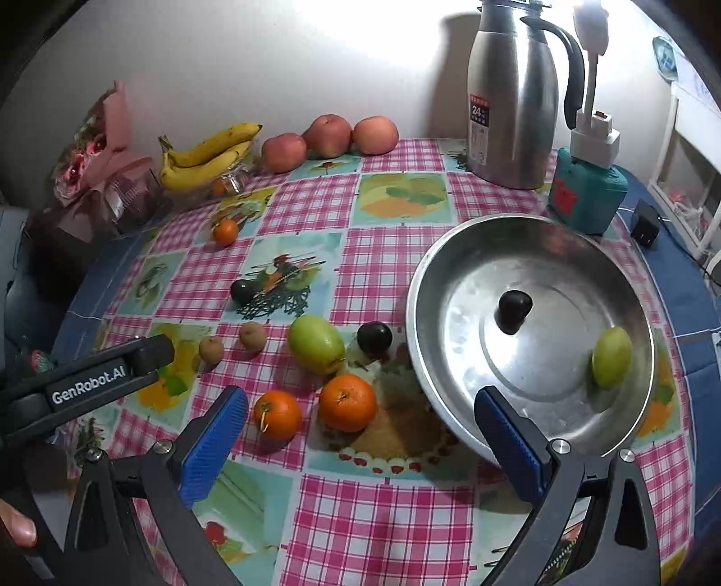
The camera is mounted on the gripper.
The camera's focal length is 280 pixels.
> Would a ruler show the big green fruit seen at [316, 345] as wider than 0.9 inches?
Yes.
> How wide is the big orange seen at [346, 404] where the fingers would close on it? Tell me briefly.
Around 1.5 inches, I'd say.
> how far is it the metal pan seen at [539, 365] to the big orange seen at [346, 404]
Tell me briefly.
Straight line: 6.1 inches.
